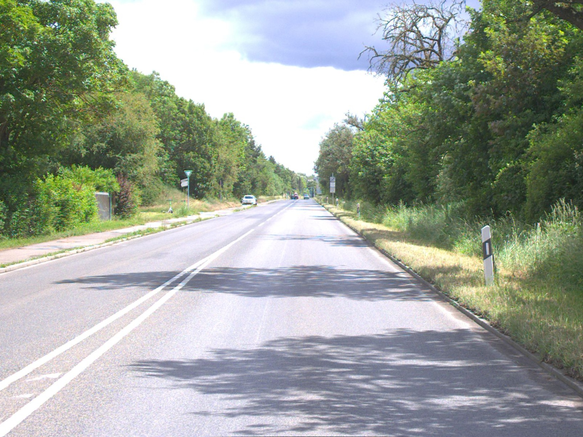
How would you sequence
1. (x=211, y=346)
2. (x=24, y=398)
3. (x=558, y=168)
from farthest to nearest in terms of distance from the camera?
1. (x=558, y=168)
2. (x=211, y=346)
3. (x=24, y=398)

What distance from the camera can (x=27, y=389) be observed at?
990 cm

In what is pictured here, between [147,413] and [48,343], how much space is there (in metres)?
4.54

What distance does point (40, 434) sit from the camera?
8.03 metres

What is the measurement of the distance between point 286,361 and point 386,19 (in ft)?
119

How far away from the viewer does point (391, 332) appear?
14.3 metres

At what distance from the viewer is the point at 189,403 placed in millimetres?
9402

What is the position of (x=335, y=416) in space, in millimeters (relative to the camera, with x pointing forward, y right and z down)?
(8664, 307, 1365)

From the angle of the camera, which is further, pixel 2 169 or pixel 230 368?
pixel 2 169

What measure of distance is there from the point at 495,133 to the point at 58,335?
25.4 metres

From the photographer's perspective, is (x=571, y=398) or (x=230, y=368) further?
(x=230, y=368)

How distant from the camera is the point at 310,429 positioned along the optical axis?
834cm

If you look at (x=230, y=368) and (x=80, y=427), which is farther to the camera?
(x=230, y=368)

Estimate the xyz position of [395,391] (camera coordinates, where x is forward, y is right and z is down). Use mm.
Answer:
(9990, 833, 1379)

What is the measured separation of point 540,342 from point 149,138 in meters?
61.7

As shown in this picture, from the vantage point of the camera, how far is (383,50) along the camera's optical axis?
1745 inches

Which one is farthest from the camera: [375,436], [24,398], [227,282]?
[227,282]

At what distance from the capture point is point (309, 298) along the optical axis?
18.6m

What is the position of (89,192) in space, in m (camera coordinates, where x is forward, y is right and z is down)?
(54.80, -8.84, -1.15)

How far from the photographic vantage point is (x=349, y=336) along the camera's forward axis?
1370 centimetres

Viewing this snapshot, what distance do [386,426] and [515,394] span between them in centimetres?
172

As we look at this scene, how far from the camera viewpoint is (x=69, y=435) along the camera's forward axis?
789cm

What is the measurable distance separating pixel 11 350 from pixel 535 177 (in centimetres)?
2370
